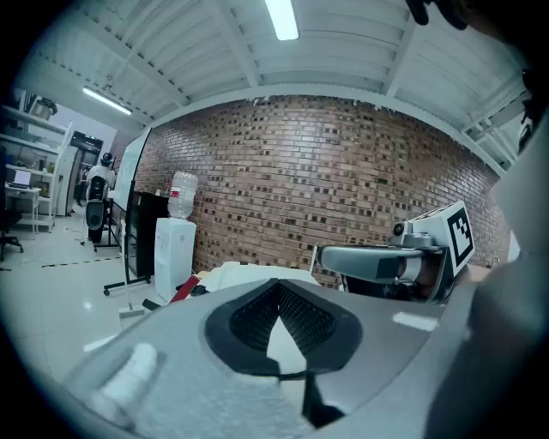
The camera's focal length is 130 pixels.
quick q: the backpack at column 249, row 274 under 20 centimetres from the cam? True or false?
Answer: False.
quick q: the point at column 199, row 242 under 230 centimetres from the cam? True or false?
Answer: True.
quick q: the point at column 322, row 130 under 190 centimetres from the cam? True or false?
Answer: True.
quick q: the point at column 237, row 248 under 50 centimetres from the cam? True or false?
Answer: False.
